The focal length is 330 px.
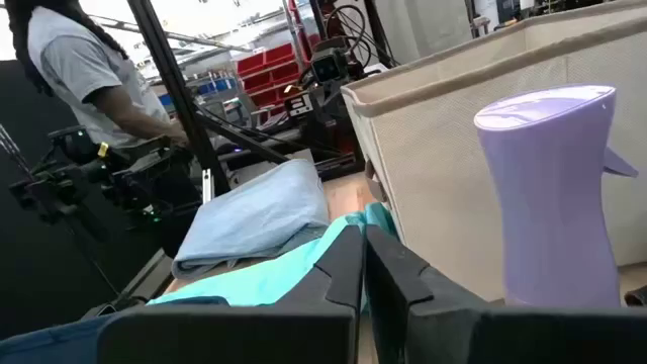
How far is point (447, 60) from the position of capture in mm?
443

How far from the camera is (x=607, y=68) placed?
21.2cm

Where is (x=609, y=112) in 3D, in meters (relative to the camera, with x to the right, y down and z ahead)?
(0.115, -0.029, 0.133)

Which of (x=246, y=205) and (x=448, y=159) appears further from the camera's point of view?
(x=246, y=205)

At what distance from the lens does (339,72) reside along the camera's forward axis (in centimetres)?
57.3

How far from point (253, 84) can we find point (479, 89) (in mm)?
4635

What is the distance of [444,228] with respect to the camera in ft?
0.838

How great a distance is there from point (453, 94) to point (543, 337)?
0.217m

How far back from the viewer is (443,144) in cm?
23.4

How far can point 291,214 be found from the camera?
541 millimetres

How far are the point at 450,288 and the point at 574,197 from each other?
0.117 m

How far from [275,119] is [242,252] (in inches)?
26.53

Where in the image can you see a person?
(81, 71)

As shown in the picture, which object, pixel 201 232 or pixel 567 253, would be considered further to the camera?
pixel 201 232

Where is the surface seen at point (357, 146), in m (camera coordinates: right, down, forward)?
(0.071, -0.090, 0.800)

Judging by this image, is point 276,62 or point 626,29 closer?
point 626,29

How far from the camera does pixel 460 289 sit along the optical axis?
0.210 ft

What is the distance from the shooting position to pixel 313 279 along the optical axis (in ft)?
0.225
